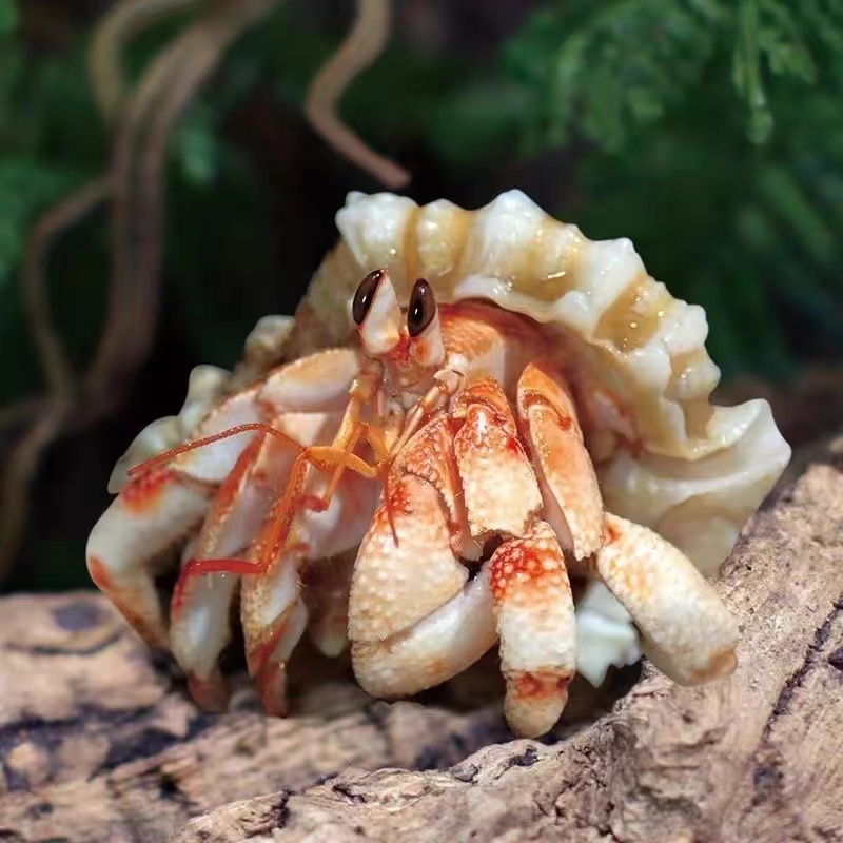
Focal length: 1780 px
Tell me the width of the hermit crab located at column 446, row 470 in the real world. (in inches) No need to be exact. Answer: ~2 inches
